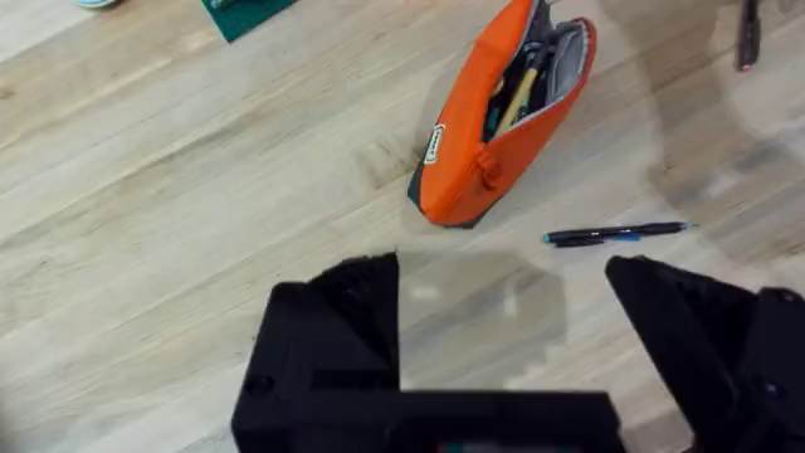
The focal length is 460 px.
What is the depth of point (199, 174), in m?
0.479
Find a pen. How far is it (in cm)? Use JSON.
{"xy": [618, 233], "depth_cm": 44.9}
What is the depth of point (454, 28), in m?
0.485
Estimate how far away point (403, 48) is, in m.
0.485
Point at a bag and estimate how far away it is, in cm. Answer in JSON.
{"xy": [484, 126], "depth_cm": 41.2}
